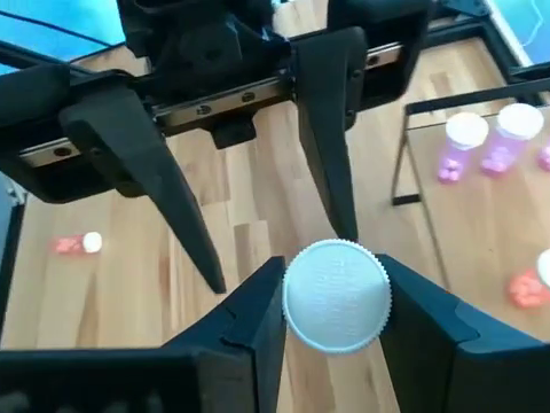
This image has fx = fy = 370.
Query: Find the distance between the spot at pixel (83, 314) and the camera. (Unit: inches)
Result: It's about 18.6 inches away.
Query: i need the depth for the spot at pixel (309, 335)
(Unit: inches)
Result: It's roughly 3.4 inches from the lens.
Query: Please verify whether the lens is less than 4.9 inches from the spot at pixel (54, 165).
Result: no
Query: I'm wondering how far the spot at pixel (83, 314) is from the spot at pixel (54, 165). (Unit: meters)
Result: 0.376 meters
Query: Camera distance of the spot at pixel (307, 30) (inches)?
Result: Around 23.4 inches.
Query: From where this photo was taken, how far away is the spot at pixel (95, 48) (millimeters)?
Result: Depth: 679 millimeters.
